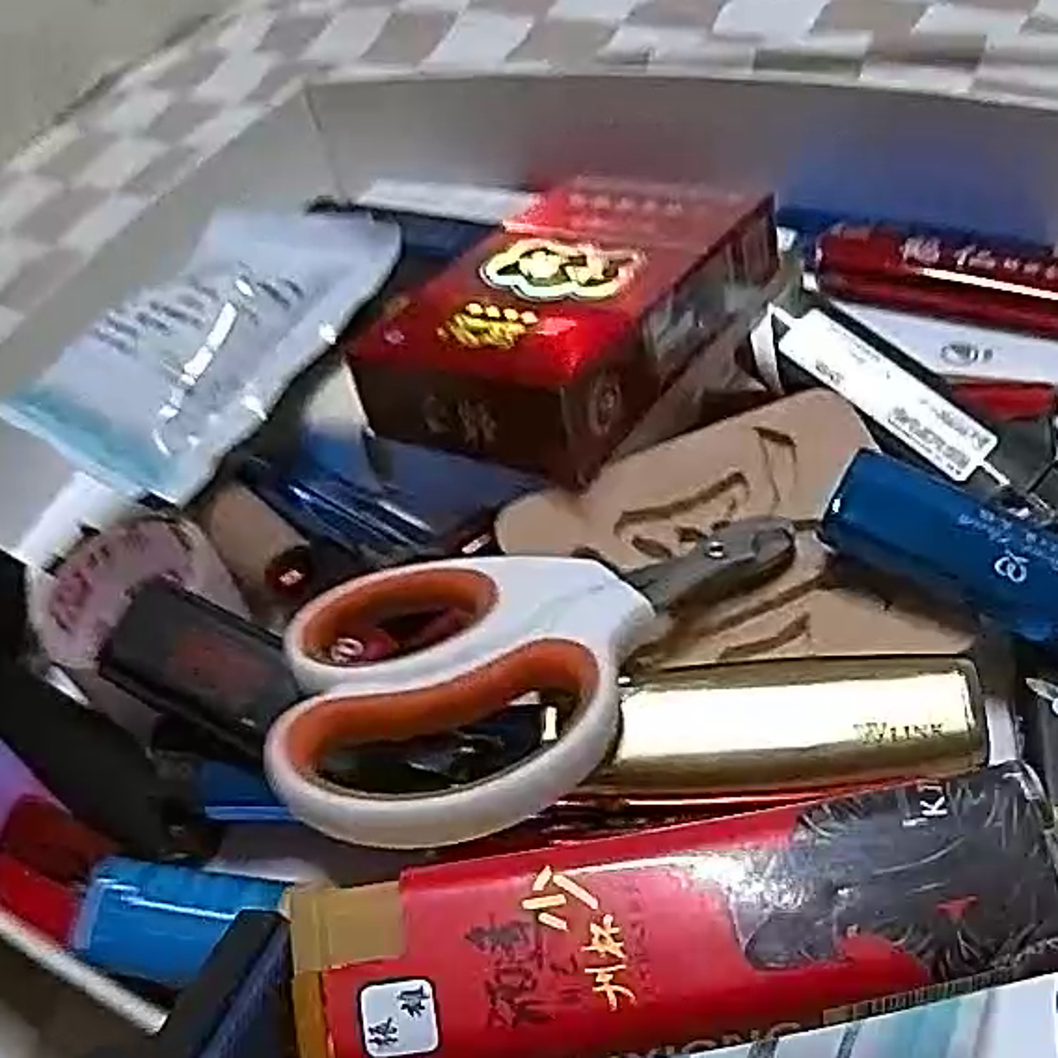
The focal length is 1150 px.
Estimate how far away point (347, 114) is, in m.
0.344
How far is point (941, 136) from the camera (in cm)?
27.7
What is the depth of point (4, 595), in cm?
22.6
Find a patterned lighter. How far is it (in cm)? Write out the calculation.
Location: (684, 949)
Edge pixels: (658, 825), (699, 1051)
Span in the image = √((699 − 658)² + (1051 − 825)²) = 230 px
Real span ≈ 2.4 cm
Depth = focal length × real span / span in the image = 1150 × 2.4 / 230 = 12.0 cm
